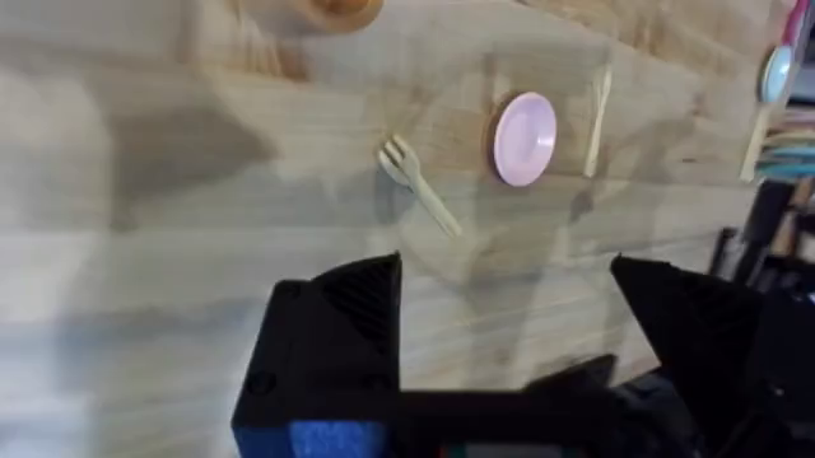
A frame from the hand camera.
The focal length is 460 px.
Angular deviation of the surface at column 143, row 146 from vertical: 90°
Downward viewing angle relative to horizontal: 48°
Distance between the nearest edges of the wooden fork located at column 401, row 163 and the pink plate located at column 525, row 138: 0.054 meters
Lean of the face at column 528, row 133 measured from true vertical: 86°
